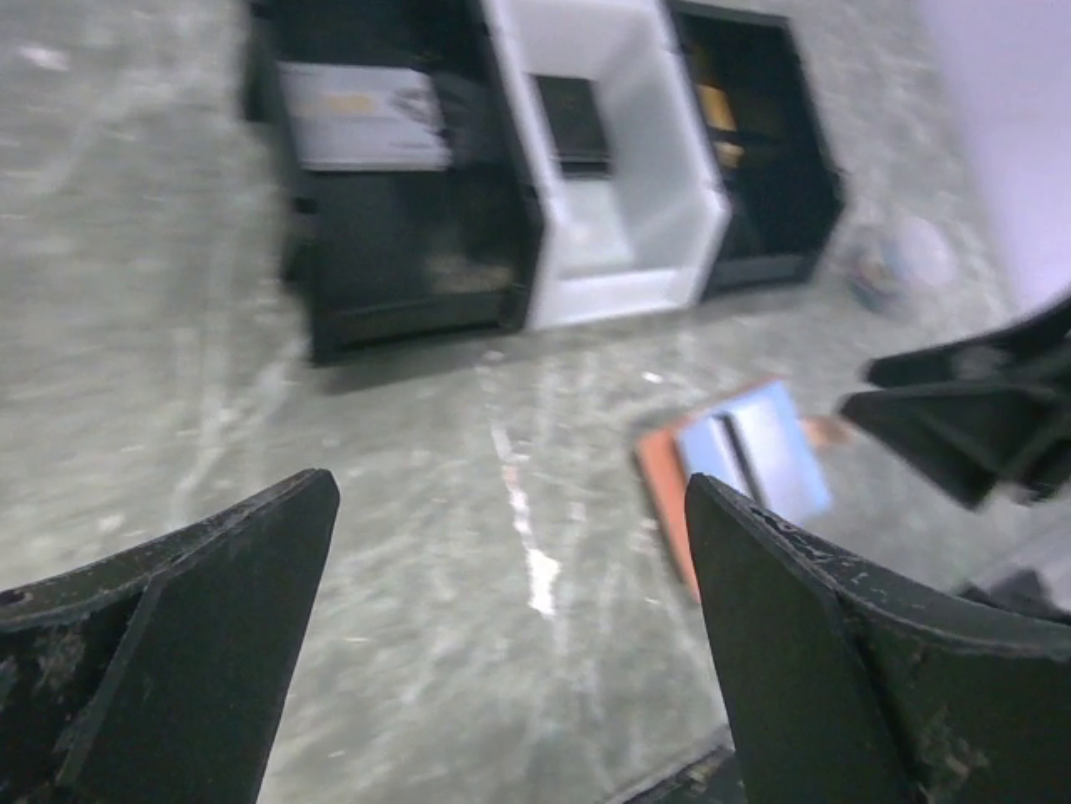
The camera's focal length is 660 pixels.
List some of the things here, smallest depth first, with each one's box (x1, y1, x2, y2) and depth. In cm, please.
- black plastic bin: [243, 0, 542, 363]; 35.9 cm
- black box: [536, 75, 612, 179]; 42.5 cm
- white plastic bin: [484, 0, 730, 328]; 42.9 cm
- blue and white box: [676, 380, 832, 524]; 44.2 cm
- black plastic bin: [669, 0, 845, 298]; 47.5 cm

